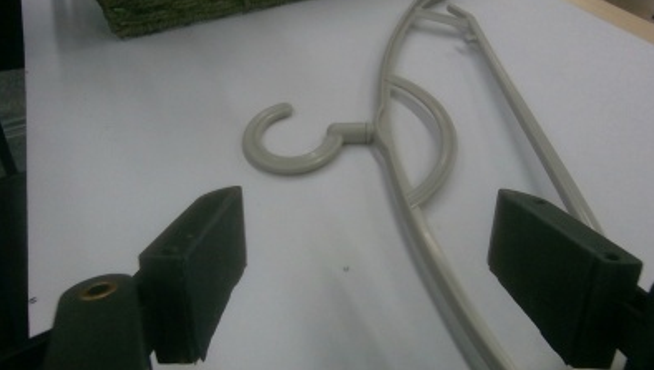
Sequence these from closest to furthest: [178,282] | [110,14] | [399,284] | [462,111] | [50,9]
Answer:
[178,282] < [399,284] < [462,111] < [110,14] < [50,9]

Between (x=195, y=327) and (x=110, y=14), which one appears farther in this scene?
(x=110, y=14)

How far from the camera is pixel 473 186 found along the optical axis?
217mm

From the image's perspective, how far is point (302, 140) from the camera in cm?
23.9

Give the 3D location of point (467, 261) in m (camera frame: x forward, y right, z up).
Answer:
(0.186, 0.073, -0.040)

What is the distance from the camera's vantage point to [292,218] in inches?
7.90

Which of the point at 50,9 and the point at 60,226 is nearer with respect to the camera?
the point at 60,226

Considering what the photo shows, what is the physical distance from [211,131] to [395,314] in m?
0.163

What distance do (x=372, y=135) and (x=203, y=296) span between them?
180 mm

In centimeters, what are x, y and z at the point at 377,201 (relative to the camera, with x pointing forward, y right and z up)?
(20.9, 3.0, -1.0)

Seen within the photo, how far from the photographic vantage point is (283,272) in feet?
0.593

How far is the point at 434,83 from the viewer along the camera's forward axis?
0.921 feet

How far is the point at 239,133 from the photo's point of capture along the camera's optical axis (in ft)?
0.792

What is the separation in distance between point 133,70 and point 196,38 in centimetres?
6.1

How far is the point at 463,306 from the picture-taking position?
0.168 m

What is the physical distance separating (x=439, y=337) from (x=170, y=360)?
12.7 cm

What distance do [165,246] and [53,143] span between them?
0.721 feet

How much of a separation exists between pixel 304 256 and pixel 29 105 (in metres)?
0.226

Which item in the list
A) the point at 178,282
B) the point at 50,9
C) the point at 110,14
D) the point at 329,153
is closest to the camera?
the point at 178,282

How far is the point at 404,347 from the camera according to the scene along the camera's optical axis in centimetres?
15.9

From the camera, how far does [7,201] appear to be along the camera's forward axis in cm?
25.2

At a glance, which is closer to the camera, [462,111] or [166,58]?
[462,111]

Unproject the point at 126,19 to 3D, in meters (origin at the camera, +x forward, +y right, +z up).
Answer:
(0.295, -0.163, 0.135)
